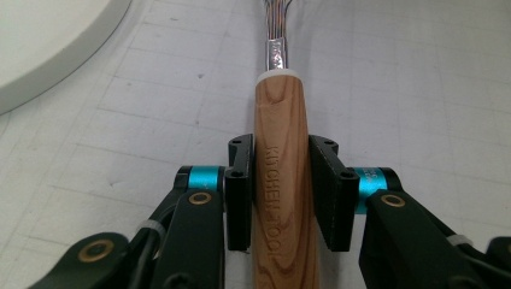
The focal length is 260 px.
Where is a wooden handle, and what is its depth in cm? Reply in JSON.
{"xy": [285, 257], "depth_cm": 7.2}
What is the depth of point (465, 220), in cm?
10.8
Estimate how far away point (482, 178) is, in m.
0.116
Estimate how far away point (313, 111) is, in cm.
12.8
